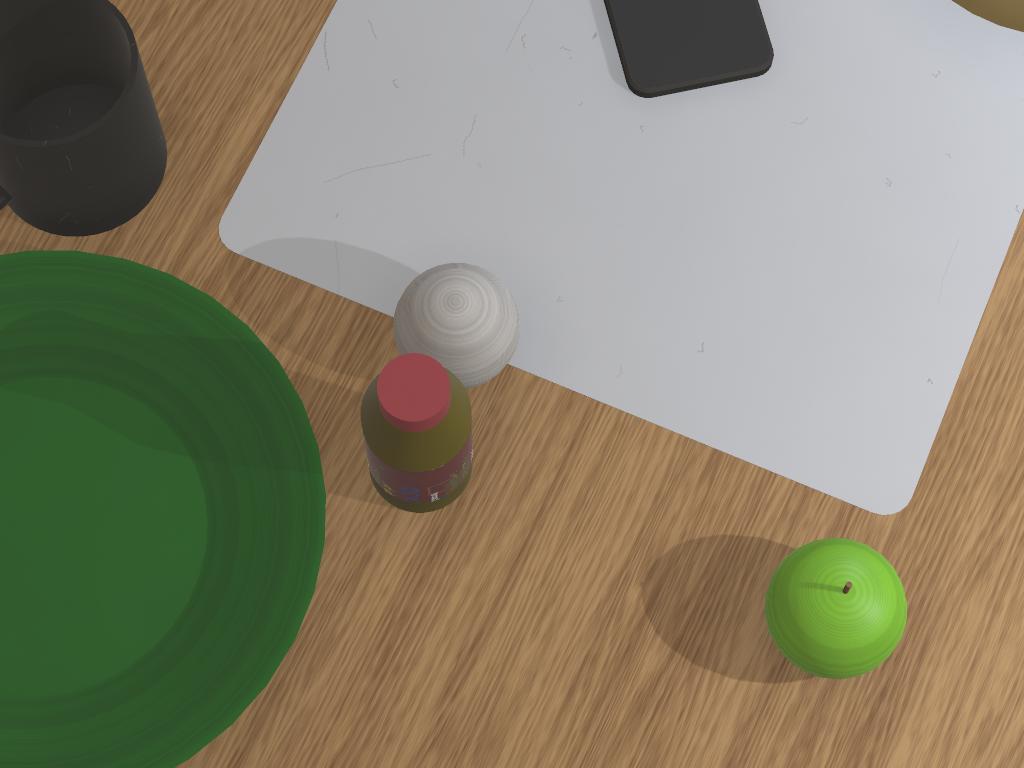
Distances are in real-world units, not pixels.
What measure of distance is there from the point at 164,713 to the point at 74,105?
0.303m

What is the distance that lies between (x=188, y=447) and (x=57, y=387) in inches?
2.66

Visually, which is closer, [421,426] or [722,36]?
[421,426]

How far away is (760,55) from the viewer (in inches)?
41.15

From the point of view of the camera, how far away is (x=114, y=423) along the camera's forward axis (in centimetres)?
98.0

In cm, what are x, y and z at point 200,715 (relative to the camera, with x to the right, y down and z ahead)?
(-13.2, 14.0, 91.6)

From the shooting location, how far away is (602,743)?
0.934 meters

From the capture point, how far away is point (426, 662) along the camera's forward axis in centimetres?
94.6

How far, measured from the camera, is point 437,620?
3.127 ft

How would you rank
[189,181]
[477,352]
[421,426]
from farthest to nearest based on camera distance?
[189,181] → [477,352] → [421,426]

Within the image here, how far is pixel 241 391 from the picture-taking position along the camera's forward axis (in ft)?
3.190

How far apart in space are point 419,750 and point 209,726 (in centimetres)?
9.1

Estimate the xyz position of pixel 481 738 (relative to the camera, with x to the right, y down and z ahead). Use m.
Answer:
(-0.013, 0.153, 0.935)

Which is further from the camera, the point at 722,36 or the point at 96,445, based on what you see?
the point at 722,36

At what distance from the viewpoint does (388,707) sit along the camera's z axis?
0.939 m

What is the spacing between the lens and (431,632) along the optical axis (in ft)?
3.120

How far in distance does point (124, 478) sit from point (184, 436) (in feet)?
0.107
